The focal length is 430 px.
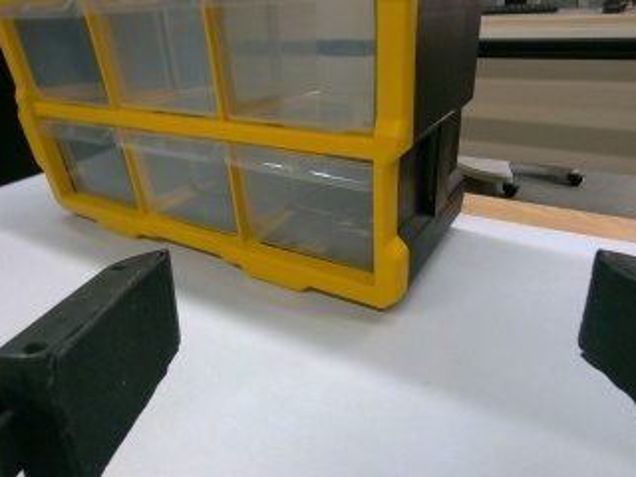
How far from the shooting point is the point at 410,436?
207 millimetres

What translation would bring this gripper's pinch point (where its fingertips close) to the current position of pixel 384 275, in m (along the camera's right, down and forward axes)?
(0.028, 0.016, 0.157)

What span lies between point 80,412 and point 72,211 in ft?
1.510

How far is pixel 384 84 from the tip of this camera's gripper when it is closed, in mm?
140

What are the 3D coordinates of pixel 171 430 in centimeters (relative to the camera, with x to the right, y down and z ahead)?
(-7.4, 9.8, 22.3)

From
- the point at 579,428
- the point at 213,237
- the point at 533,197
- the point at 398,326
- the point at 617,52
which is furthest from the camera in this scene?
the point at 533,197

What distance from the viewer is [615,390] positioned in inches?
8.61

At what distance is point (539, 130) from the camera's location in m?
1.293

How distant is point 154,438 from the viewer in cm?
21.9

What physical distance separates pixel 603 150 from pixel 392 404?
132.1cm

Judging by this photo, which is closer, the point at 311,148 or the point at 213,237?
the point at 311,148

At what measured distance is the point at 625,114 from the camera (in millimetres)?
1153

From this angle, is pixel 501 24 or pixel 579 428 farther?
pixel 501 24

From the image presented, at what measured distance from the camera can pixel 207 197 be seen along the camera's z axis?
354 mm

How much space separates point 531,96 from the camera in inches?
49.74

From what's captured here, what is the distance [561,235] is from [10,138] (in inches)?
58.86

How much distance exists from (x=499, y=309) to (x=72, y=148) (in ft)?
1.348

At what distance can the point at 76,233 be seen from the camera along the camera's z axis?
17.31 inches

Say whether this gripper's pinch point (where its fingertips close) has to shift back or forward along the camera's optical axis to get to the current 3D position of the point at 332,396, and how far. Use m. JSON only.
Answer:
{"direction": "forward", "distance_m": 0.121}

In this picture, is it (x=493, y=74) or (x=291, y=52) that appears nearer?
(x=291, y=52)

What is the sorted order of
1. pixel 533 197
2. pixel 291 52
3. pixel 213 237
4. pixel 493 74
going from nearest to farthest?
pixel 291 52
pixel 213 237
pixel 493 74
pixel 533 197

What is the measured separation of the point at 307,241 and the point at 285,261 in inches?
0.84

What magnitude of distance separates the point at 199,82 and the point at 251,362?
0.190 meters

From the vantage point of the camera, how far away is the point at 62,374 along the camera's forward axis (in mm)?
62

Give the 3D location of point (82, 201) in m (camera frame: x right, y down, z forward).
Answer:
(-0.238, -0.037, 0.449)

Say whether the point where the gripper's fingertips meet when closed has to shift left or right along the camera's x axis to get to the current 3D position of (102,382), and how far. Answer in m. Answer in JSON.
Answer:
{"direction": "left", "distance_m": 0.049}

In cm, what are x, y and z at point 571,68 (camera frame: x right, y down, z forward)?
(71.5, -47.9, 117.5)
